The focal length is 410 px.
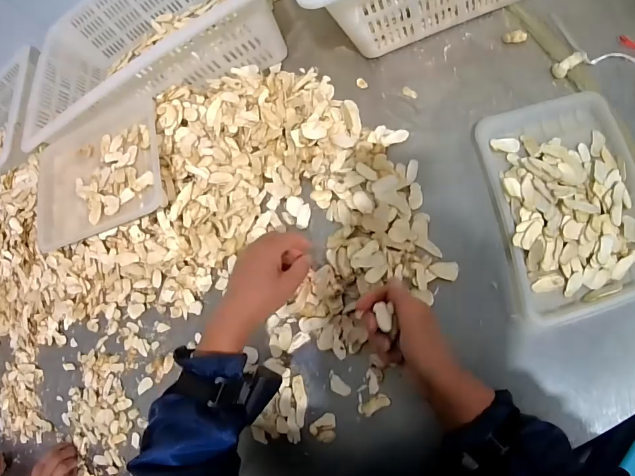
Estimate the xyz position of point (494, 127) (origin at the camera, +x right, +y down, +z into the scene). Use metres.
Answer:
(0.239, -0.138, 0.488)

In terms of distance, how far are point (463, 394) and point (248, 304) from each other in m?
0.240

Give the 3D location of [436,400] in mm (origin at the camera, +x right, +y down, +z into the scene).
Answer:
(123, 157, 369)

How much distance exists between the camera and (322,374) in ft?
1.624

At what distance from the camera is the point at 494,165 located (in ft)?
1.553

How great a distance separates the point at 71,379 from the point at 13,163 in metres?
0.480

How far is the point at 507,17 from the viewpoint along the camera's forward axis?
554mm

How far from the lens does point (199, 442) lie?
1.179 ft

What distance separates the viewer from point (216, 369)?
1.248ft

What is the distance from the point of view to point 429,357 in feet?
1.223

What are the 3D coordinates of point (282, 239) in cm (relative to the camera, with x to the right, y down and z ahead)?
(-4.1, 0.2, 48.2)

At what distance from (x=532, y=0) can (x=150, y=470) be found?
0.849 m

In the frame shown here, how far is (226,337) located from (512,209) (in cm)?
35.4

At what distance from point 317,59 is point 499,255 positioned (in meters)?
0.430

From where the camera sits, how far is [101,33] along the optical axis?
2.640 ft

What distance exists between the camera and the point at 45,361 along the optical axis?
671 mm

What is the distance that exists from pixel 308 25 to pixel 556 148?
0.471m

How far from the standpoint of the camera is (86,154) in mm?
611
